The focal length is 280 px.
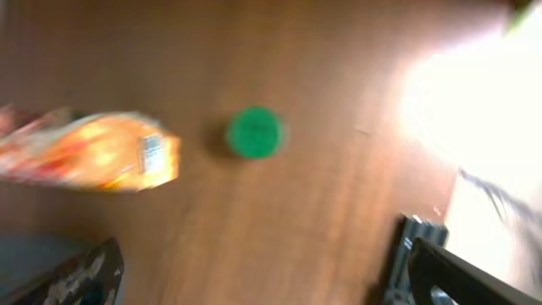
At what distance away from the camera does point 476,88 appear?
15.34 inches

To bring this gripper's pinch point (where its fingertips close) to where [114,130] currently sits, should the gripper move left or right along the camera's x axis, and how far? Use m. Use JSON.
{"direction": "left", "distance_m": 0.168}

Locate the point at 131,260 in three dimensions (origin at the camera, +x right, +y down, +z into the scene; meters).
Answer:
(-0.232, 0.185, 0.463)

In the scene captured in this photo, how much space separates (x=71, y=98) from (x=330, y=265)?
1.672ft

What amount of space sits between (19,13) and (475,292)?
68.0cm

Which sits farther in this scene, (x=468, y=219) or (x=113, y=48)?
(x=113, y=48)

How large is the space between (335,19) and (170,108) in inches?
11.46

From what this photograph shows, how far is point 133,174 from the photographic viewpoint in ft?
1.123

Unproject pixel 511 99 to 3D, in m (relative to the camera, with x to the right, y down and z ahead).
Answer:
(0.343, -0.074, 0.385)

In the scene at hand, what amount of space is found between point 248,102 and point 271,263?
0.258 meters

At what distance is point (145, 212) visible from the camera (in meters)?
0.456

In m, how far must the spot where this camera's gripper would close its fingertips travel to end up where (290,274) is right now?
0.377

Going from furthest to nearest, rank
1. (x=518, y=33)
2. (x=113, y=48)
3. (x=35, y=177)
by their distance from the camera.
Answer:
(x=113, y=48)
(x=518, y=33)
(x=35, y=177)

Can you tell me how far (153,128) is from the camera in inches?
15.14

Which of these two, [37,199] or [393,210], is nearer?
[393,210]

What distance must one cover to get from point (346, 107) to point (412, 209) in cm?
18.2

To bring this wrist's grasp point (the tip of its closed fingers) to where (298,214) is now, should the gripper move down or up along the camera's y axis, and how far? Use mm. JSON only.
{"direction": "down", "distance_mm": 63}

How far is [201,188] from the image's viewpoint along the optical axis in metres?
0.443

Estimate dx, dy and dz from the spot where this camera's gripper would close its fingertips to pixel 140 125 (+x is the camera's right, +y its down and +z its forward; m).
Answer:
(-0.163, -0.068, 0.253)

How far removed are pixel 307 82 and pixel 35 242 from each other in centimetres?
52.1

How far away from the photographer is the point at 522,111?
38.4 centimetres

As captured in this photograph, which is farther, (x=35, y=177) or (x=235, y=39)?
(x=235, y=39)

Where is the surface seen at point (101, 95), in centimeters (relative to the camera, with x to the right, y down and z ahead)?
(-28.0, -9.4, 45.7)

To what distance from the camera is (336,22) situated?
40.9cm

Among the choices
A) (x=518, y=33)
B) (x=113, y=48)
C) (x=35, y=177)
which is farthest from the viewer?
(x=113, y=48)

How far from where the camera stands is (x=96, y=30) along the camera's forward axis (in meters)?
0.454

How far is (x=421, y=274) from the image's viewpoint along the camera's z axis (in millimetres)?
86
